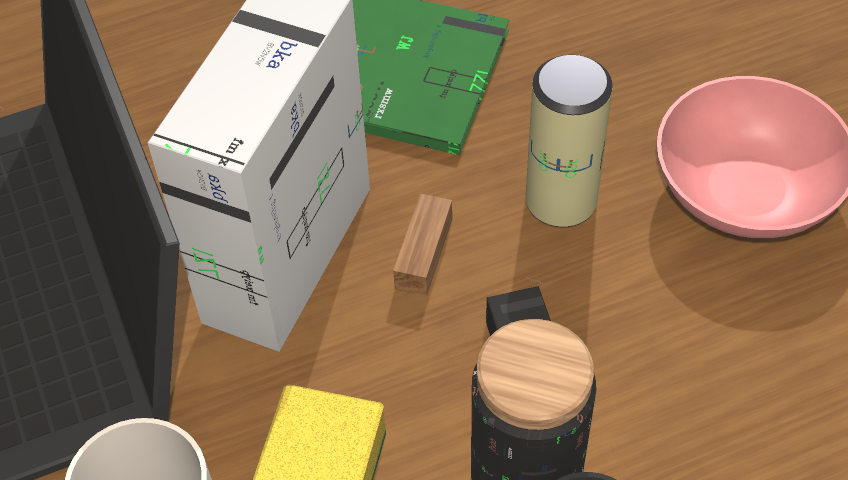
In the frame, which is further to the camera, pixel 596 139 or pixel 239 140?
pixel 596 139

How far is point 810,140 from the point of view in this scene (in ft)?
3.324

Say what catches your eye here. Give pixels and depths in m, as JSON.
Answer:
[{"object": "bowl", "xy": [754, 156], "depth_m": 1.026}, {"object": "box", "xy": [266, 163], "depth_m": 0.810}]

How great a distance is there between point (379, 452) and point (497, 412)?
0.155 meters

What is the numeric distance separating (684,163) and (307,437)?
35.9cm

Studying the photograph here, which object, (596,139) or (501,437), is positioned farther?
(596,139)

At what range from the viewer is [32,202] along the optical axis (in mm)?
1006

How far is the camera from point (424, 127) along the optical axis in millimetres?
1039

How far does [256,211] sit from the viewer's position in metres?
0.819

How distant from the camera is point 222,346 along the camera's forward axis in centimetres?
94.5

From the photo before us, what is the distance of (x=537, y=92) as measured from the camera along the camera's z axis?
0.900 metres

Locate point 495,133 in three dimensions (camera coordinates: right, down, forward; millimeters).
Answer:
(55, -82, 1050)

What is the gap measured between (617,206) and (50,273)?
1.358ft

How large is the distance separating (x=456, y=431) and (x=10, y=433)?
0.964 feet

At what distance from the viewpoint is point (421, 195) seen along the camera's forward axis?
0.987 metres

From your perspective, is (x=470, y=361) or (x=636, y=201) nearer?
(x=470, y=361)

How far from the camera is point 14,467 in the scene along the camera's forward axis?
88.2 cm

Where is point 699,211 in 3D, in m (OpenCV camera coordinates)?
(0.192, -0.020, 0.949)
